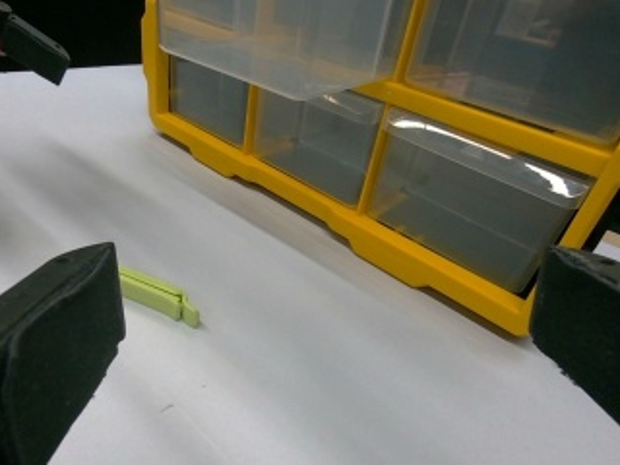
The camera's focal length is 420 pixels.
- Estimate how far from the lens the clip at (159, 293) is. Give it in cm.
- 22.6 centimetres.
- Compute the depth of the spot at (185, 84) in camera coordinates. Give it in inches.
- 15.6 inches.
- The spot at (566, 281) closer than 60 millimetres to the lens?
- No.
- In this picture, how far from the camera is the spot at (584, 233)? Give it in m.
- 0.216 metres.
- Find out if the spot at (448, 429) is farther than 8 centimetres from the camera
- Yes.
